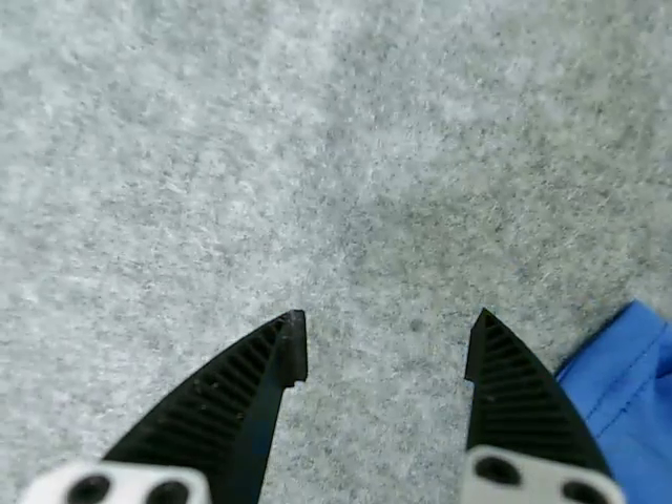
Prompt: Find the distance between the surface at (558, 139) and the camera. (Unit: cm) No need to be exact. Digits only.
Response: 14

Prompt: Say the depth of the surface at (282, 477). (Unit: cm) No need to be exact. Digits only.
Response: 17

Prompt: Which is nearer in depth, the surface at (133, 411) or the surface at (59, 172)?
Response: surface at (59, 172)

